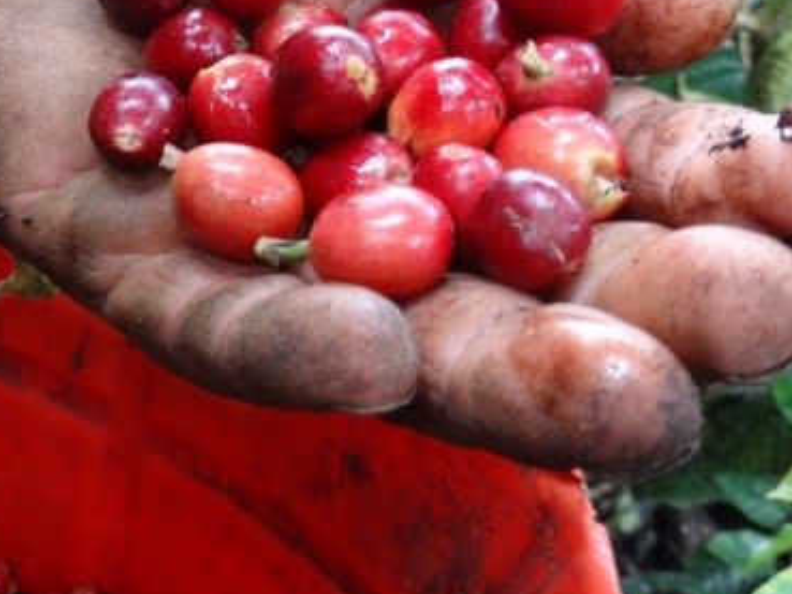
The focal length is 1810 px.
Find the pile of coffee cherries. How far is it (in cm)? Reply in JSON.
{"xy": [372, 97], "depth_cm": 25.8}
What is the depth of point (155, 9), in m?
0.27
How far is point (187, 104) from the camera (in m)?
0.26
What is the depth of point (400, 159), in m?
0.26
